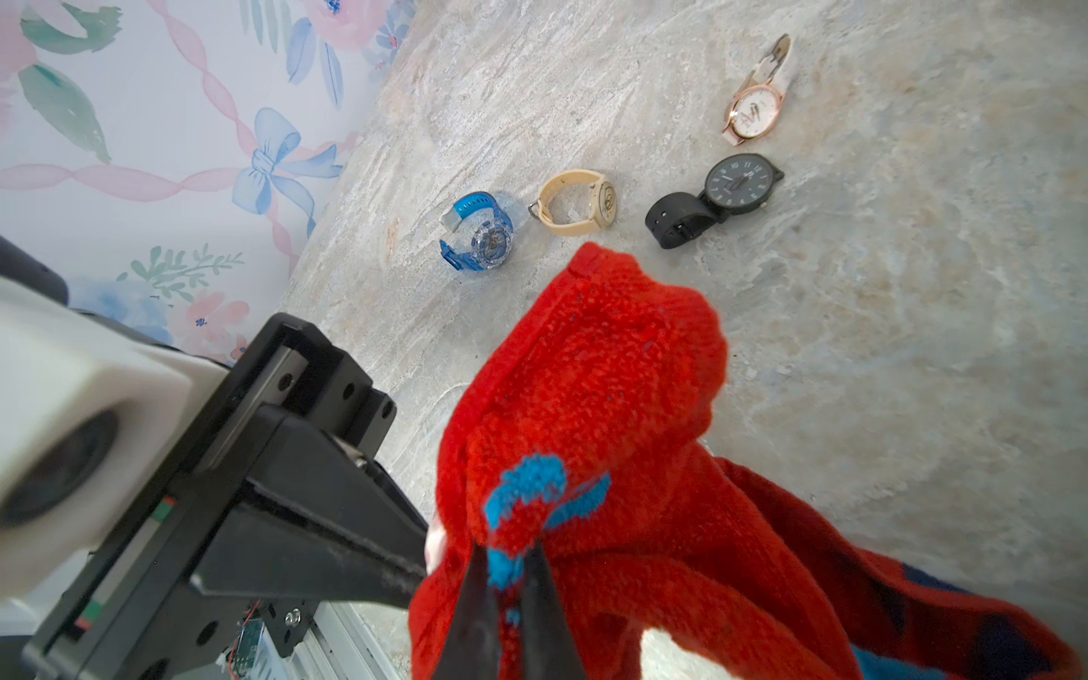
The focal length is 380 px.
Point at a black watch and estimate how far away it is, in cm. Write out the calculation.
Position in the image: (742, 178)
Opposite edges: (649, 229), (774, 166)
Size in pixels = sqrt((774 - 649)**2 + (229 - 166)**2) = 140 px
Actual size ~ 8.6 cm
Depth = focal length * actual size / size in pixels = 380 * 8.6 / 140 = 23.3 cm
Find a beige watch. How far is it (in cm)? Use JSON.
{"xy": [602, 202], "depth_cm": 28.4}
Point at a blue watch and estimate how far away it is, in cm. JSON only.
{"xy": [481, 237], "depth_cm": 32.7}
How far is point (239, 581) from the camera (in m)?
0.097
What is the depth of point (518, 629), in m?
0.073
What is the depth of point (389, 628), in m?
0.304
